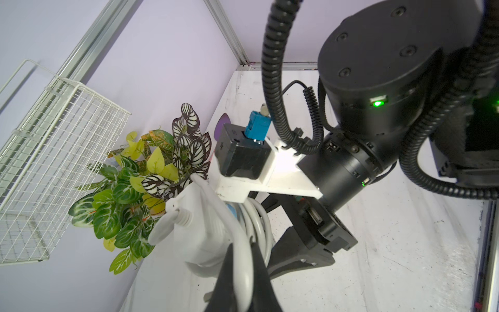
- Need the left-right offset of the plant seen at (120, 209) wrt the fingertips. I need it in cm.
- Around 23.1 cm to the left.
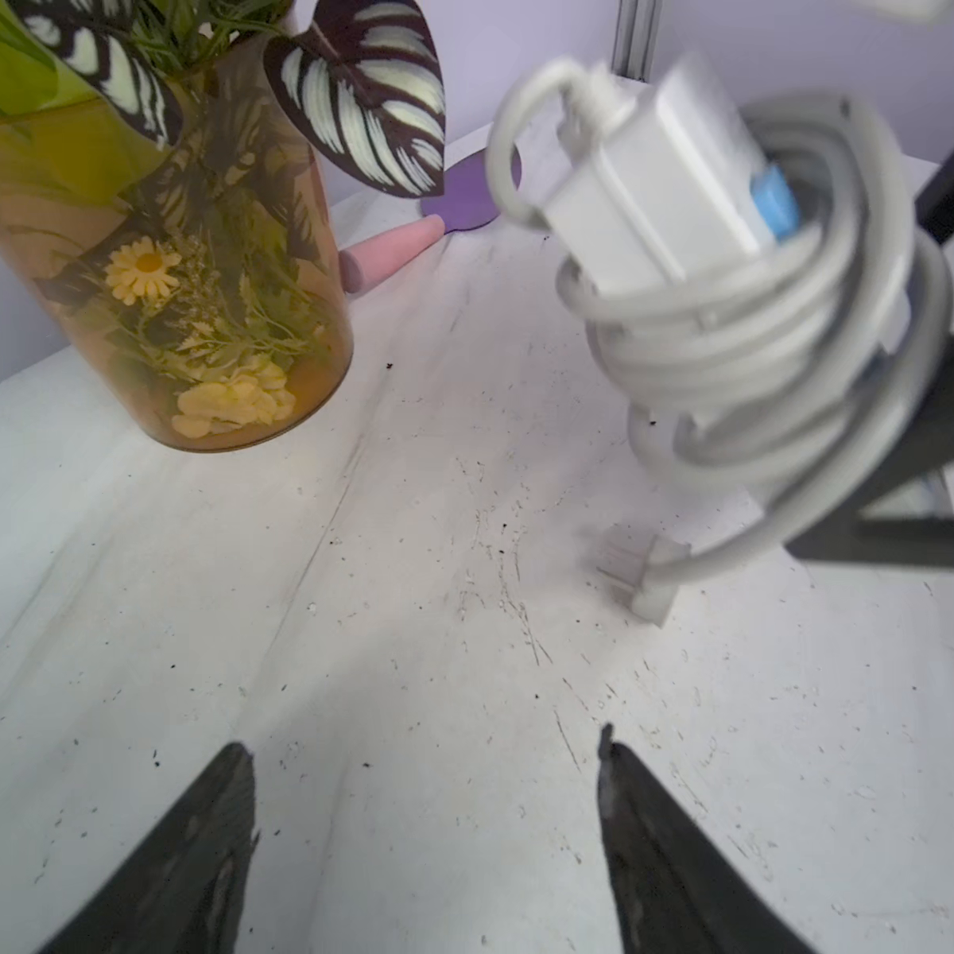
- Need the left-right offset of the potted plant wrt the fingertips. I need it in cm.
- Around 11.5 cm to the left.
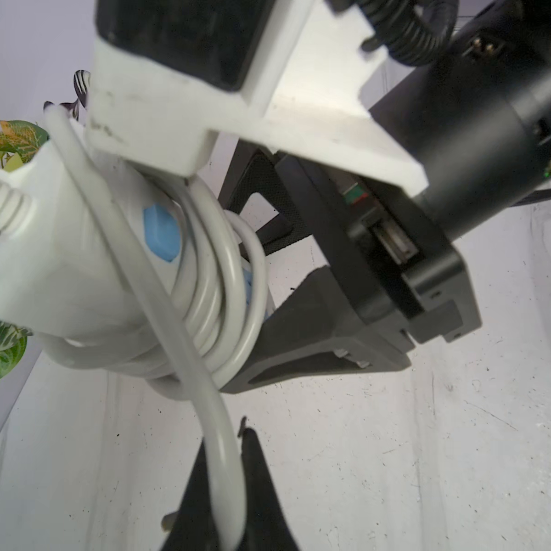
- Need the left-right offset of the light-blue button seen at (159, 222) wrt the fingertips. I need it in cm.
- Around 2.6 cm to the left.
